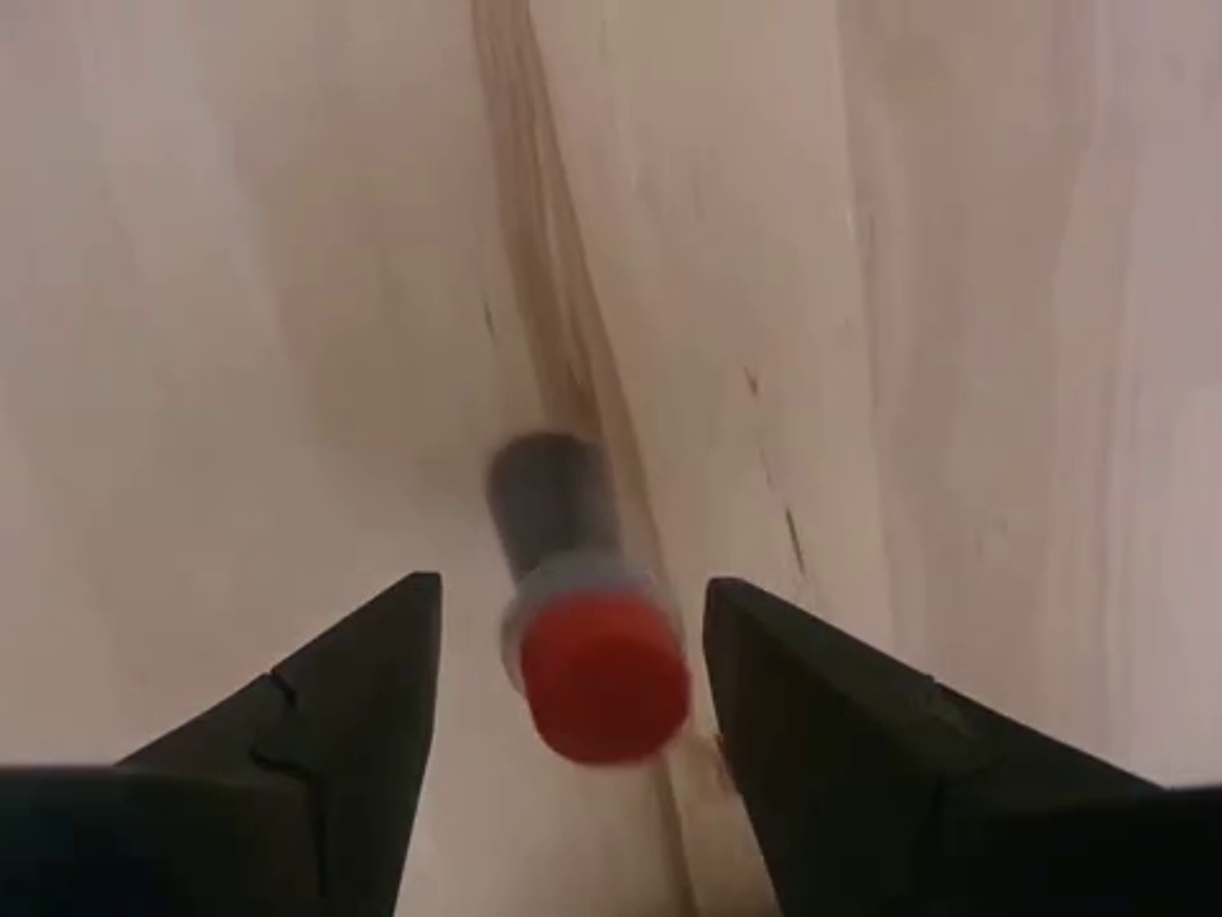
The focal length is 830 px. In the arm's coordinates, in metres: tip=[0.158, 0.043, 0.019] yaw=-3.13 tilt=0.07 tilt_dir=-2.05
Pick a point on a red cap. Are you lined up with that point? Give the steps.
Red cap: pixel (602, 653)
Going straight down, the gripper lands at: (592, 604)
Gap right in the picture ≈ -0.002 m
Gap up in the picture ≈ 0.008 m (as if seen from straight overhead; perspective puts the point's pixel below the landing spot)
Picture right, in the arm's axes = (cos(yaw), sin(yaw)) = (cos(-3.13), sin(-3.13)) = (-1.000, -0.012)
Picture up, in the arm's axes = (-sin(yaw), cos(yaw)) = (0.012, -1.000)
Move = gap right × picture right + gap up × picture up = -0.002 × (-1.000, -0.012) + 0.008 × (0.012, -1.000) = (0.002, -0.008) m
Goal = tip + move = (0.158, 0.043) + (0.002, -0.008) = (0.160, 0.035) m
Length of the move = √(0.002² + (-0.008)²) = 0.008 m
Lined up (within 0.02 m)? 0.008 < 0.02, so yes
